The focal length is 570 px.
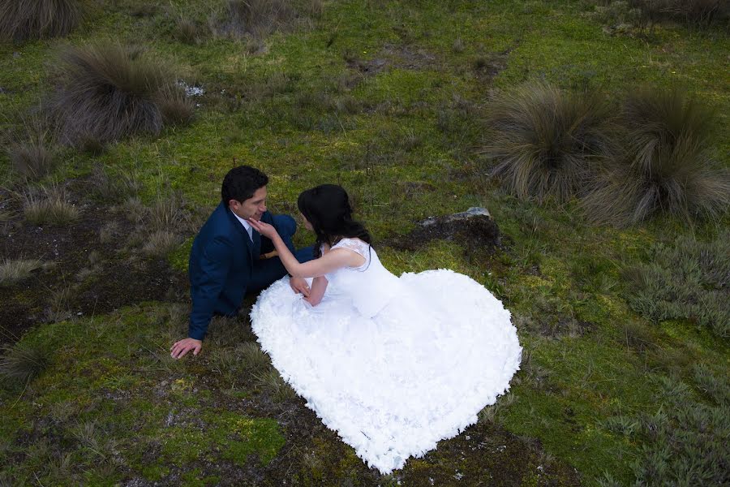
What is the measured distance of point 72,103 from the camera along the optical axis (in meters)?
6.68

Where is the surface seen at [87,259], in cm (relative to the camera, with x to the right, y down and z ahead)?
(-240, 14, 496)

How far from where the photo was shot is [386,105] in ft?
24.0

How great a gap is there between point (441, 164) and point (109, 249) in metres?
3.49

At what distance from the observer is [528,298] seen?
467 centimetres

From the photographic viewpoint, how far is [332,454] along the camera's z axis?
3.38 metres

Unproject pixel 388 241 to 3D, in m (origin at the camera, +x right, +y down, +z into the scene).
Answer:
(0.21, -0.02, 5.22)

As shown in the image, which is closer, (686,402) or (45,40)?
(686,402)

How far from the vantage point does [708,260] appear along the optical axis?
497 centimetres

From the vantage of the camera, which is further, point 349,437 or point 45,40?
point 45,40

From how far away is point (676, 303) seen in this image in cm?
454

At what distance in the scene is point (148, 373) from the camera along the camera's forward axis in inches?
151

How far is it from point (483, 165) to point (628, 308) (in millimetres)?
2331

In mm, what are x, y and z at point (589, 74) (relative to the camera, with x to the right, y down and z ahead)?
(3080, -2323, 7875)

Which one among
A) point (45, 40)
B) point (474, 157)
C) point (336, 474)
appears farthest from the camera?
point (45, 40)

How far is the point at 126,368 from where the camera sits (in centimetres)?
386

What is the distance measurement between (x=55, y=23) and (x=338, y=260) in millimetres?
7460

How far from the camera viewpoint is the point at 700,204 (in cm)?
552

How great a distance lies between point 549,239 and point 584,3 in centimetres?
644

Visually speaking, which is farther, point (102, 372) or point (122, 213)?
point (122, 213)

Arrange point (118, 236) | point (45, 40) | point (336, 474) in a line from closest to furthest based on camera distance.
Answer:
point (336, 474)
point (118, 236)
point (45, 40)

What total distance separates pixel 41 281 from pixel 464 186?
4031 mm

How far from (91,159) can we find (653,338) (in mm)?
5770
